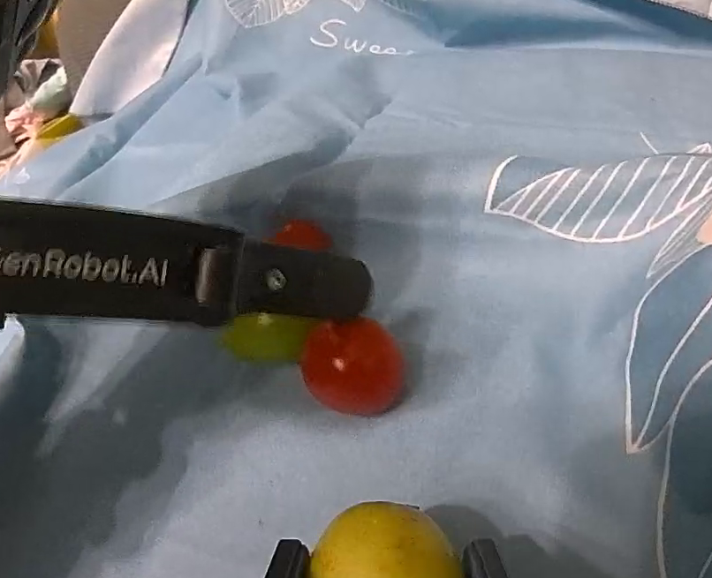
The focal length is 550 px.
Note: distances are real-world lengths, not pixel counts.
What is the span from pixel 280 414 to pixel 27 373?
0.399ft

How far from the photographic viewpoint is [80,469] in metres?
0.182

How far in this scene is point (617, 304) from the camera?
0.541 ft

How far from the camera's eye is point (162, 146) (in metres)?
0.389

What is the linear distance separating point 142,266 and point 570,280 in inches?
5.65

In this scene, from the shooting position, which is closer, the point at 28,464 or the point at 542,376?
the point at 542,376

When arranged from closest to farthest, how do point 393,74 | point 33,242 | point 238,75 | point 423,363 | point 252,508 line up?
point 33,242 < point 252,508 < point 423,363 < point 393,74 < point 238,75

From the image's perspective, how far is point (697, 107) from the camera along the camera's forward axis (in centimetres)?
26.5

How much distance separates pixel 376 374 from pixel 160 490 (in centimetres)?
8.4

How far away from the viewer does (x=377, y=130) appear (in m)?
0.294

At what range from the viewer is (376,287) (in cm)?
20.7

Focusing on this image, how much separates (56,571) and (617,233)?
0.231 m

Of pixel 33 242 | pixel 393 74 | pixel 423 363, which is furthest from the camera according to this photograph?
pixel 393 74

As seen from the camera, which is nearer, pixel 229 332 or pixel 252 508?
pixel 252 508

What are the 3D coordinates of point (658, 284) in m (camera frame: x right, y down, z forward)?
(0.093, -0.005, 0.151)

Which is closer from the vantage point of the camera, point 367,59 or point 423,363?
point 423,363

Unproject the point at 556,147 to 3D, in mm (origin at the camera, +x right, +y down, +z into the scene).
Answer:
(95, -73, 248)

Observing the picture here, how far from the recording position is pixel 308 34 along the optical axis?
446 mm

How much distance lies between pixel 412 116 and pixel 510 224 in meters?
0.139

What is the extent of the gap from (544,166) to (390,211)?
6.1 cm

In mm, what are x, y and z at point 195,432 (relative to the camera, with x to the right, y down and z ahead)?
(-57, 48, 180)

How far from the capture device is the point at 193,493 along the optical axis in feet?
0.527

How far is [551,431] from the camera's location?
0.146 metres
